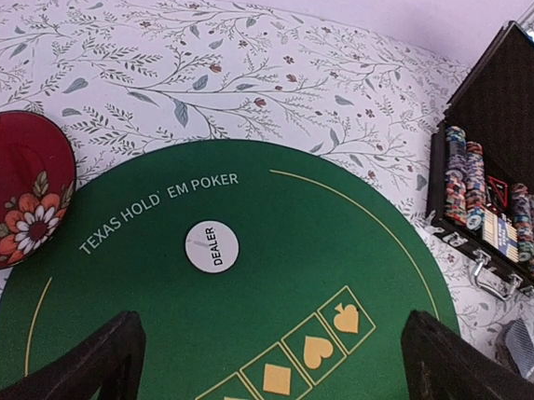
1. Using depth, how far is the white round button seen at (x=212, y=243) from the flower seen at (x=34, y=222), in inches? Reply in plain English.
I'd say 6.3 in.
2. How wide is the white round button seen at (x=212, y=243) where the fingers would close on it, in inches? Reply in plain English.
Around 1.8 in across.
